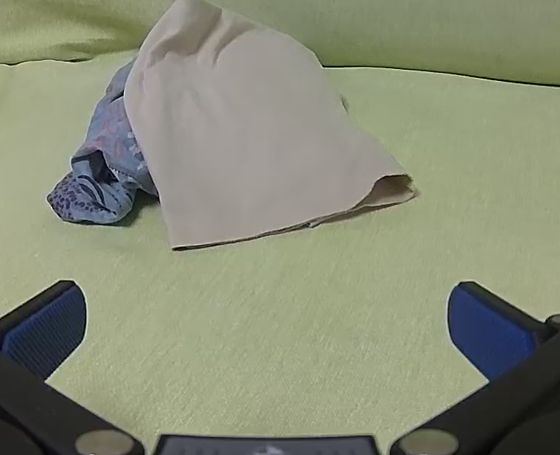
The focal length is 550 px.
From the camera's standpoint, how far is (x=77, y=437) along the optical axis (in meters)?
0.063

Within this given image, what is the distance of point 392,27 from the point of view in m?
0.560

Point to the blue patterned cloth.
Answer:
(100, 176)

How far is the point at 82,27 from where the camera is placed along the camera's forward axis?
28.72 inches

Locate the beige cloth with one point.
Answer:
(249, 124)

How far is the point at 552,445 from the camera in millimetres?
59

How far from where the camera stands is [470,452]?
0.061 m

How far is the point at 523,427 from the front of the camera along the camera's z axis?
0.206 ft

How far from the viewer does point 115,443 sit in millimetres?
62

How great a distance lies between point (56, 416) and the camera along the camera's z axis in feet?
0.219

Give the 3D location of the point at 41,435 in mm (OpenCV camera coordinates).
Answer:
(-30, 27, 62)
